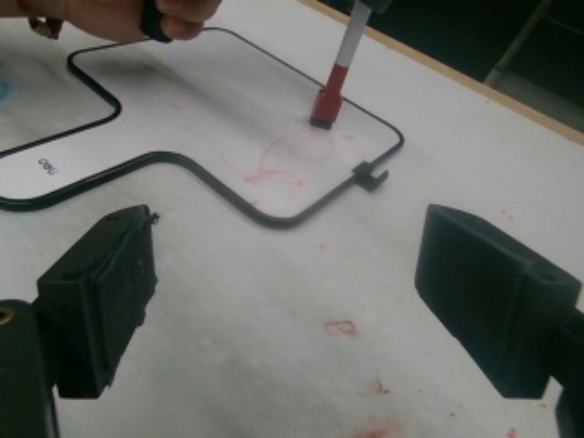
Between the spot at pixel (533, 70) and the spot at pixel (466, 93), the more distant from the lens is the spot at pixel (533, 70).
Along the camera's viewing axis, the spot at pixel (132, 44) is 29.5cm out.
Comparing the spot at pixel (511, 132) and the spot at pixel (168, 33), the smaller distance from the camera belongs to the spot at pixel (168, 33).
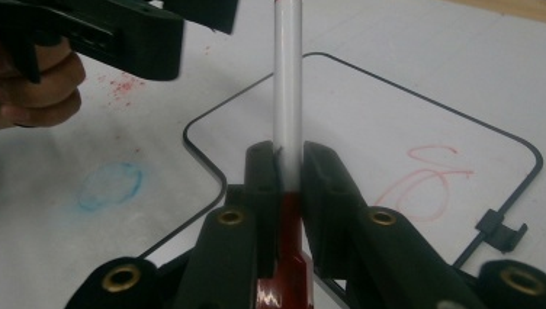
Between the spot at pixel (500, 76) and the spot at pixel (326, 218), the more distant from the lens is the spot at pixel (500, 76).
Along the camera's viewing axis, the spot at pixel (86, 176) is 23.8cm out.
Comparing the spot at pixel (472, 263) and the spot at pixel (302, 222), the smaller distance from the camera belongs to the spot at pixel (302, 222).
